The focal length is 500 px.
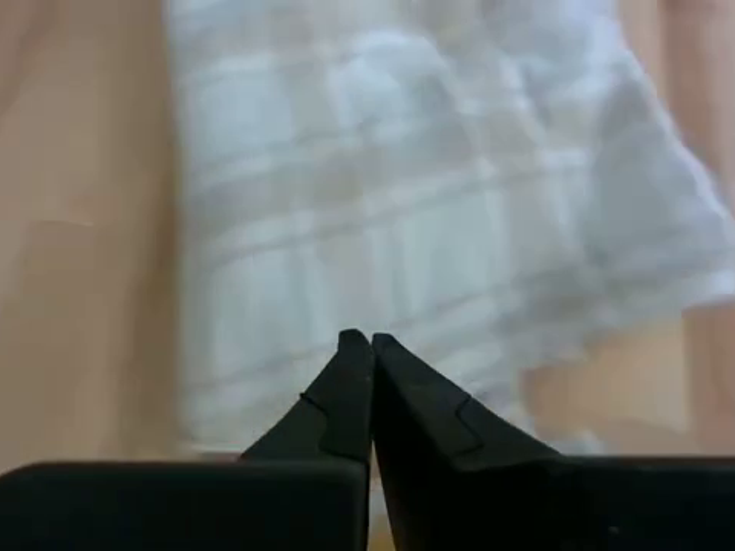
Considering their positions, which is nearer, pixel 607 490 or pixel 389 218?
pixel 607 490

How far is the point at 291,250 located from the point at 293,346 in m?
0.036

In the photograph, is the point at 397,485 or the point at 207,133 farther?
the point at 207,133

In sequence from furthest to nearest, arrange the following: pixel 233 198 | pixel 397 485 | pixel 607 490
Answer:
1. pixel 233 198
2. pixel 397 485
3. pixel 607 490

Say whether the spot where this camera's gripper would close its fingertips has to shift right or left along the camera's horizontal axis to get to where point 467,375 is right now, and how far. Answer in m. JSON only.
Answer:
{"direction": "right", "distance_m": 0.034}

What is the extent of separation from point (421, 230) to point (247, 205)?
0.068 m

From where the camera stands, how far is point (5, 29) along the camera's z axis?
23.6 centimetres

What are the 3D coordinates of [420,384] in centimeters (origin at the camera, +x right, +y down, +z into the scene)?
(0.8, 1.8, 8.1)

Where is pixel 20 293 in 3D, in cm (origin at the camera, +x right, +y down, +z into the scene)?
(-14.2, 0.7, 19.4)

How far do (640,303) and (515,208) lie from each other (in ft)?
0.218

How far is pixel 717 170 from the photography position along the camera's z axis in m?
0.242

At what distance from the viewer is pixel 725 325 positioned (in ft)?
0.711

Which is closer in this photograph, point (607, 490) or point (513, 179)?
point (607, 490)

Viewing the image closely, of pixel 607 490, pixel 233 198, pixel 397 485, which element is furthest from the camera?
pixel 233 198

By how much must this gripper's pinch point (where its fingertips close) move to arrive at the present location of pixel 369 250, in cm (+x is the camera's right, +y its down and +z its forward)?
(-0.3, -2.8, 7.9)

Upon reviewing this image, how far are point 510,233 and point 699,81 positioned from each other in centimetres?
14.9

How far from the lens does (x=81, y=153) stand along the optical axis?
21.7 cm

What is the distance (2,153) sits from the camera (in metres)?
0.214

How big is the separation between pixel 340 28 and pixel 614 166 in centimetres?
13.3

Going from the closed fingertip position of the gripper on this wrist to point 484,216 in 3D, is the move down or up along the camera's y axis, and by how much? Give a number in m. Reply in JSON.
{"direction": "up", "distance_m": 0.042}

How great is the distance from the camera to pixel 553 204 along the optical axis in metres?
0.205

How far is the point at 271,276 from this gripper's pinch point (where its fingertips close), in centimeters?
8.5

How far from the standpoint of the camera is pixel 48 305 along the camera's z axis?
194 millimetres

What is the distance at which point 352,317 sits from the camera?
0.182 meters

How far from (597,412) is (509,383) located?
1.44 inches

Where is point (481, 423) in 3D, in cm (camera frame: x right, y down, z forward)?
(1.5, 2.0, 6.9)

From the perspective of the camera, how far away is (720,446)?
20.0cm
